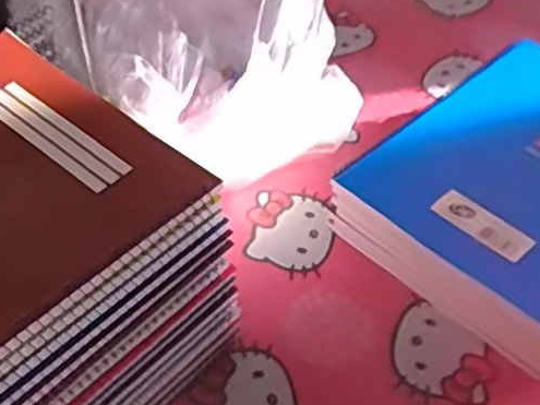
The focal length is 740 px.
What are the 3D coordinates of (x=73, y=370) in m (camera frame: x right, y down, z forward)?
(-0.106, 0.091, 0.390)

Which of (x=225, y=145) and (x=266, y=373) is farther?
(x=225, y=145)

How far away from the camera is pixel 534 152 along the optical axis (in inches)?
22.70

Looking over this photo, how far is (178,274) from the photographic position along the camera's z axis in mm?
425

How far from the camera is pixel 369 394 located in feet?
1.652

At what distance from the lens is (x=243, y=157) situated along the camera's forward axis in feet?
2.025

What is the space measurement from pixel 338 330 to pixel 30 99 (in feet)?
0.868

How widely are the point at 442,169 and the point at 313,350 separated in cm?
16.6

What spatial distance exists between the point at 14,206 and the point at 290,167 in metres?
0.233

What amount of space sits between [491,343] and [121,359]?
26.8 cm

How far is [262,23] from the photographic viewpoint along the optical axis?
0.609 meters

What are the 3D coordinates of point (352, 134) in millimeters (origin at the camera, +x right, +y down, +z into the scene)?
(74, -59, 682)

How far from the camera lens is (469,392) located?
1.655 ft

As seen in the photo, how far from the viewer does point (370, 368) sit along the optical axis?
1.703ft

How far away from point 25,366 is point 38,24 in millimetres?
269

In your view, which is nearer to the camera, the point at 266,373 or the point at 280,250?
the point at 266,373

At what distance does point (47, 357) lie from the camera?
36.7 cm

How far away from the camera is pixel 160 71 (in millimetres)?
654

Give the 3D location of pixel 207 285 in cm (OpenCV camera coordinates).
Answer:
(-3.9, 5.2, 45.7)

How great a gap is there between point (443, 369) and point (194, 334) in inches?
6.99
